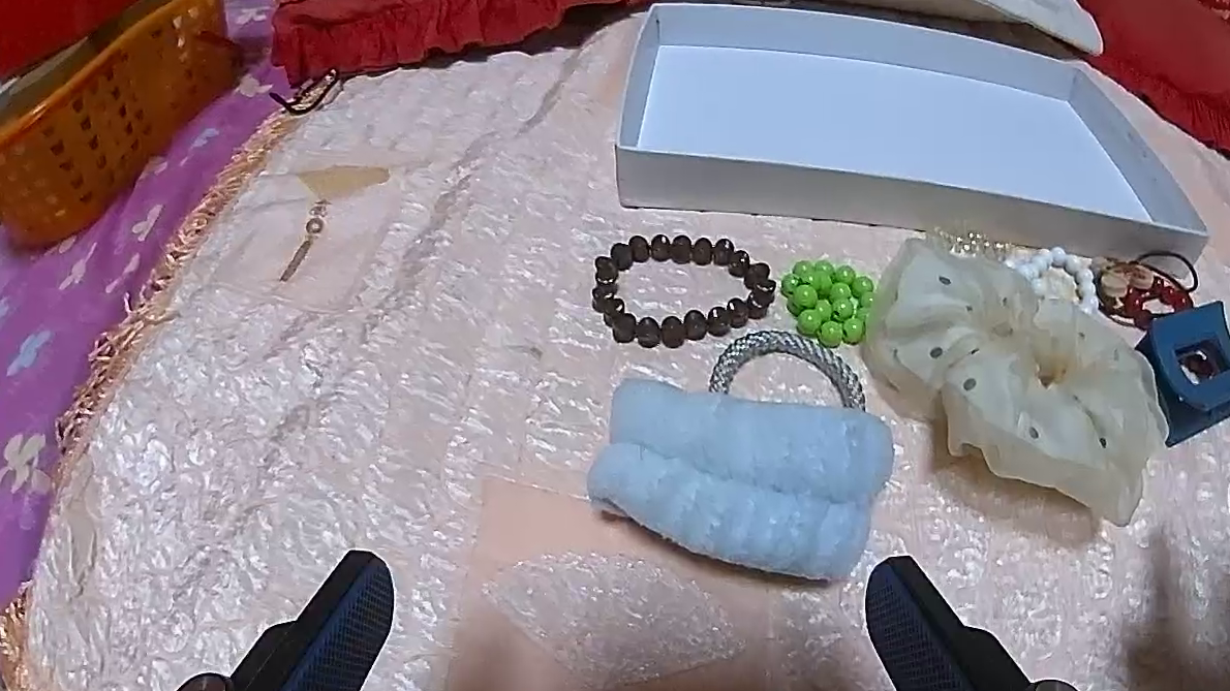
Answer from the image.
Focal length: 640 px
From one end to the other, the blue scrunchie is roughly 8 cm.
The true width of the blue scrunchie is 5 cm.
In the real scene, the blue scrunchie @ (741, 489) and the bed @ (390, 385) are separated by 14 cm, point to point.
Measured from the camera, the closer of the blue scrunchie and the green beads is the blue scrunchie.
